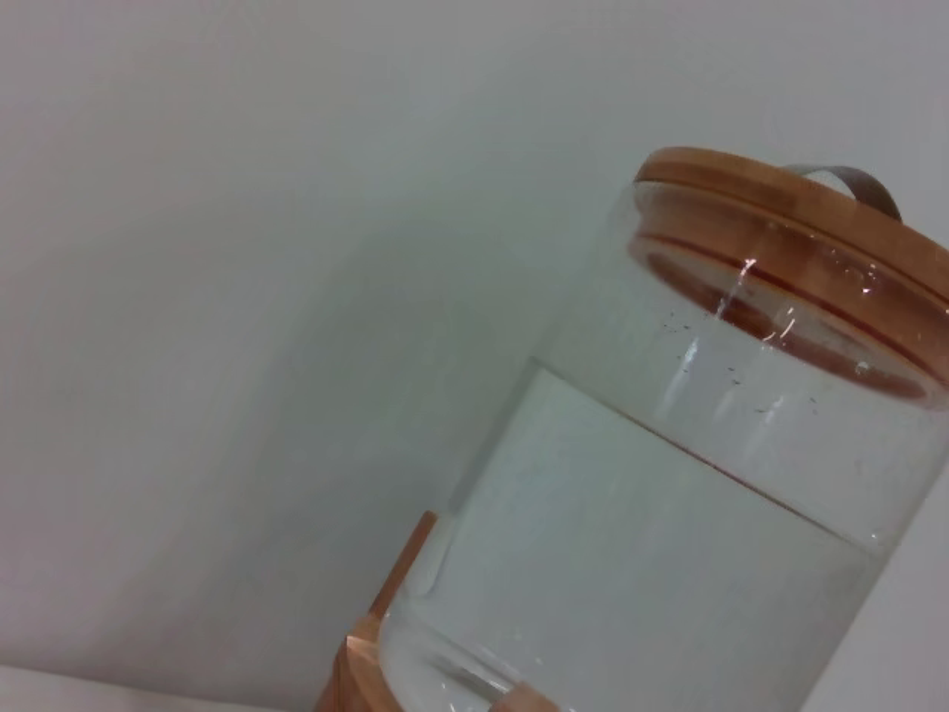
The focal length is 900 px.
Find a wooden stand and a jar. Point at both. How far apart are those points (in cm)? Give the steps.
Wooden stand: at (358, 689), depth ≈ 30.2 cm
Jar: at (690, 496), depth ≈ 28.0 cm
Gap in the image plane ≈ 12.5 cm
Depth gap = 30.2 - 28.0 = 2.2 cm
Distance = √(gap in the image plane² + depth gap²) = √(12.5² + 2.2²) = 12.7 cm
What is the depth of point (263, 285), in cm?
39.3
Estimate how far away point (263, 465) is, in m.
0.42
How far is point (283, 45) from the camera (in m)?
0.37
